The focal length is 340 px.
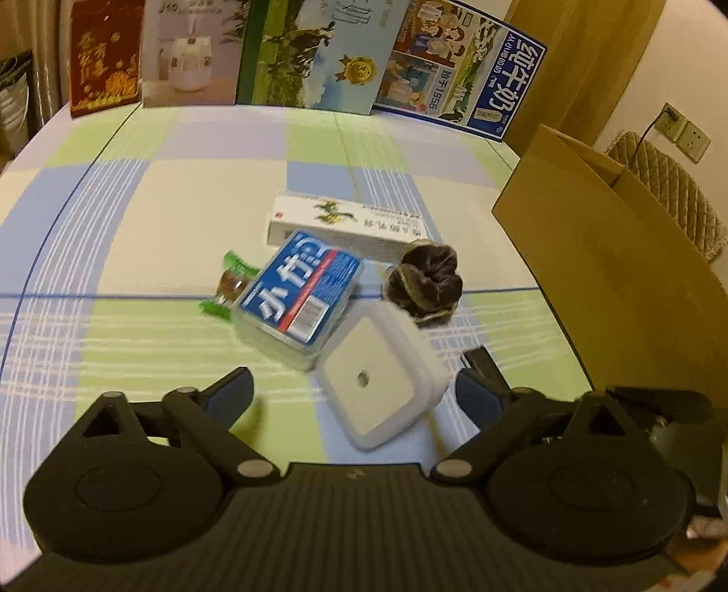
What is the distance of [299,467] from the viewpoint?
6.1 centimetres

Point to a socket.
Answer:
[694,138]

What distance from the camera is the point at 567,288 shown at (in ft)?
0.92

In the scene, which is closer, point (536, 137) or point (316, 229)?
point (316, 229)

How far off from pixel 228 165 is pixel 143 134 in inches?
5.29

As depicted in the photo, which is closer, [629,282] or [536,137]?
[629,282]

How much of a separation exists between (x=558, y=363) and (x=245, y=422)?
0.26 m

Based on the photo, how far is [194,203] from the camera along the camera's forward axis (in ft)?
0.87

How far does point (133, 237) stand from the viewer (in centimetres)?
22.4

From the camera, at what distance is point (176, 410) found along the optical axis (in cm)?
8.0

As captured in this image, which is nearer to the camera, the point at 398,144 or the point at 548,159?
the point at 548,159

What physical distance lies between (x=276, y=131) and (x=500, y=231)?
0.956 ft

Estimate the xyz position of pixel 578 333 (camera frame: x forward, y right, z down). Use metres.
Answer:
(0.269, 0.210, 0.042)

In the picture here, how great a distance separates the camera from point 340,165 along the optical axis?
1.173 feet

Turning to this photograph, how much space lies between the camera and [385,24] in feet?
1.16

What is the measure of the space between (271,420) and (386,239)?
15.5 cm

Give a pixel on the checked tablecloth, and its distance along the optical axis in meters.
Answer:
(159, 191), 0.261 meters

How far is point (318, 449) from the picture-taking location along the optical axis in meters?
0.17

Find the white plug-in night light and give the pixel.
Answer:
[380, 380]

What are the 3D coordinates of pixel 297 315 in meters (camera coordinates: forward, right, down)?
(0.190, -0.033, 0.015)
